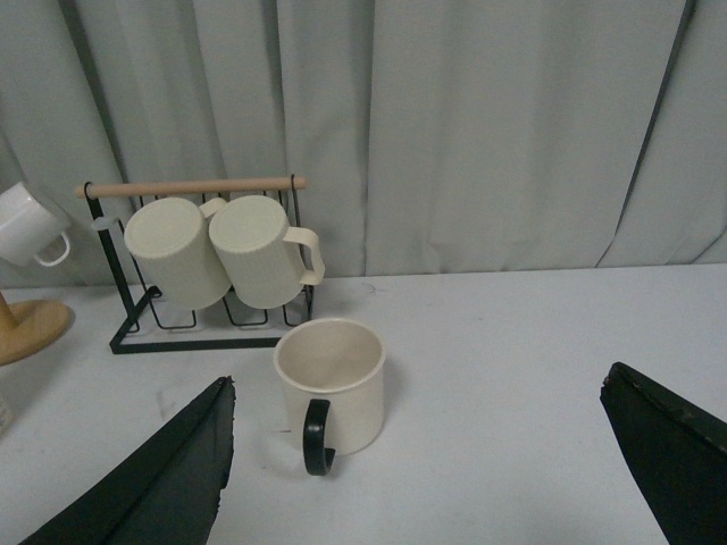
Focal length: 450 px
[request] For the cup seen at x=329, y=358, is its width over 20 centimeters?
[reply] no
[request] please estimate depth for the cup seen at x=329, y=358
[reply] 44.0 centimeters
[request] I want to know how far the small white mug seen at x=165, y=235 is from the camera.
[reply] 42.3 centimeters
